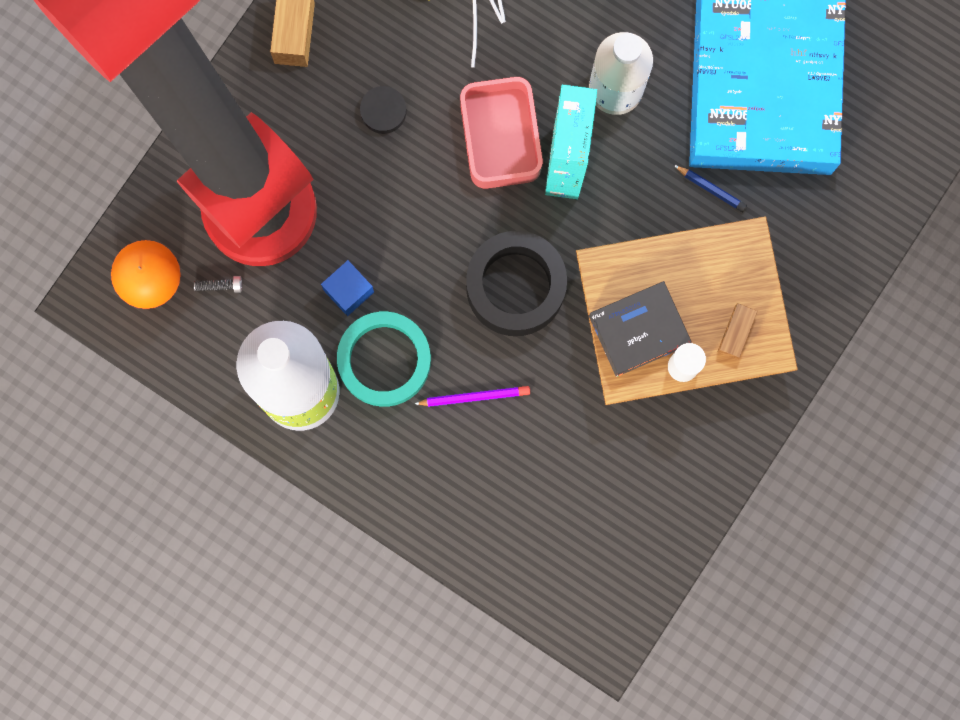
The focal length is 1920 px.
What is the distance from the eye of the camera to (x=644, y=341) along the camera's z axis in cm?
207.2

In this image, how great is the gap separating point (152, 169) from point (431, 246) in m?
0.329

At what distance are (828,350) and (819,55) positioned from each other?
33.0 centimetres

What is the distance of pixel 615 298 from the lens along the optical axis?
2105mm

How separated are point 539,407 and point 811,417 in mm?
905

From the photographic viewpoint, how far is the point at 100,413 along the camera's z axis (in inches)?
115.44

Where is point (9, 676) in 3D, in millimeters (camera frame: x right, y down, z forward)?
(-704, 474, 2879)

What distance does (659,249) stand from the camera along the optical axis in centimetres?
211.3

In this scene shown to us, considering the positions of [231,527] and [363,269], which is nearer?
[363,269]

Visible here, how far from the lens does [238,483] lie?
9.580ft

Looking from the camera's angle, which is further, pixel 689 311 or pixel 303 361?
pixel 689 311

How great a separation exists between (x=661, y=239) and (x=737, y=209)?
118 millimetres

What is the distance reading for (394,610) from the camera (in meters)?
2.897

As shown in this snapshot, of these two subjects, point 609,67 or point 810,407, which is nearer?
point 609,67

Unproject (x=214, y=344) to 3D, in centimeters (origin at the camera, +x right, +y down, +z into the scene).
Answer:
(-29.8, -1.7, 215.7)

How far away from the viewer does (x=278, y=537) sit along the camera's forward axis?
114.55 inches

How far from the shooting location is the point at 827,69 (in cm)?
214.7
